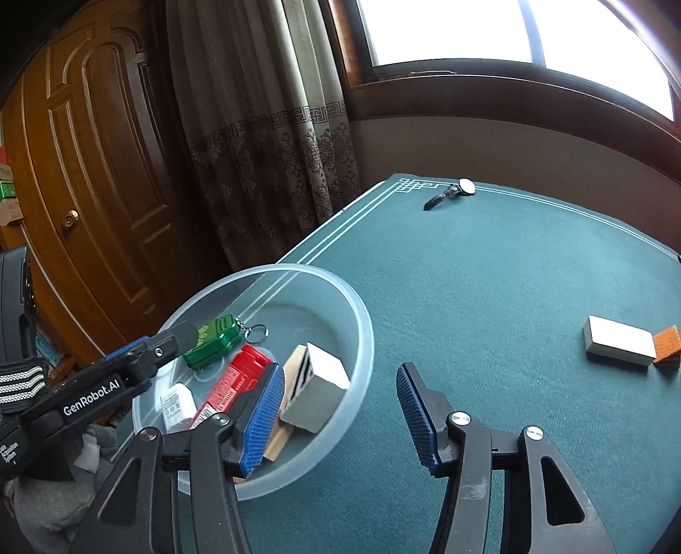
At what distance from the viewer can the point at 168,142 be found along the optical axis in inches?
29.97

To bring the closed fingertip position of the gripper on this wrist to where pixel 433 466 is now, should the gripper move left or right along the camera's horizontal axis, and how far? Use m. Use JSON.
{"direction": "right", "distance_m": 0.026}

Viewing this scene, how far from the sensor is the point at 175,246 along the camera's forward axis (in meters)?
0.956

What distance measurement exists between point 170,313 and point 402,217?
110.7cm

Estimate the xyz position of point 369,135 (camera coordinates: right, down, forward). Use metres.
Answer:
(0.081, -0.494, 0.675)

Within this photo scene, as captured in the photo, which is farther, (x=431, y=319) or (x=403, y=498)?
(x=431, y=319)

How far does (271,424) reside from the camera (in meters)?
0.095

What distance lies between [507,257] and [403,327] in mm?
158

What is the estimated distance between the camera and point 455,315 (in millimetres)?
215

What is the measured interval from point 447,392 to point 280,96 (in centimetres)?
81.8

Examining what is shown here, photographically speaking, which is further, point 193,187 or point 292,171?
point 193,187

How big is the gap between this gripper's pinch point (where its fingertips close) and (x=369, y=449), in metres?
0.067

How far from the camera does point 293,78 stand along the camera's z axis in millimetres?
513

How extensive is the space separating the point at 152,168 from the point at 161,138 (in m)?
0.133

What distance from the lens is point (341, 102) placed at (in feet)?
2.018

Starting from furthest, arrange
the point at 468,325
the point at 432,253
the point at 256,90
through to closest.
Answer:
the point at 256,90
the point at 432,253
the point at 468,325

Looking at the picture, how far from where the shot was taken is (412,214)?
1.211 feet

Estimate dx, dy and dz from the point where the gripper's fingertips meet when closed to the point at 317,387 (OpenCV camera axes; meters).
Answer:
(-0.016, 0.017, 0.024)

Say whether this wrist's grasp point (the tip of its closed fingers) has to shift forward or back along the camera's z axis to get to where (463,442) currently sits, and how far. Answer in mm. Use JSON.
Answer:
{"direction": "back", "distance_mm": 63}

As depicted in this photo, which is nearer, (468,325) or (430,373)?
(430,373)

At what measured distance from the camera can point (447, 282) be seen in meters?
0.247

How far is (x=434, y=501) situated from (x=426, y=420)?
91mm

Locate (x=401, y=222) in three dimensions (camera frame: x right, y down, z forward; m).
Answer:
(0.084, -0.110, 0.356)

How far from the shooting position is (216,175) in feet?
2.594

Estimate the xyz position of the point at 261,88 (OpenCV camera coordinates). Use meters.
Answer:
(-0.245, -0.644, 0.579)

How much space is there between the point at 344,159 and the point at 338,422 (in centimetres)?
78.0

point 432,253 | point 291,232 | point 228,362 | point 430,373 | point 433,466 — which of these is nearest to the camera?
point 433,466
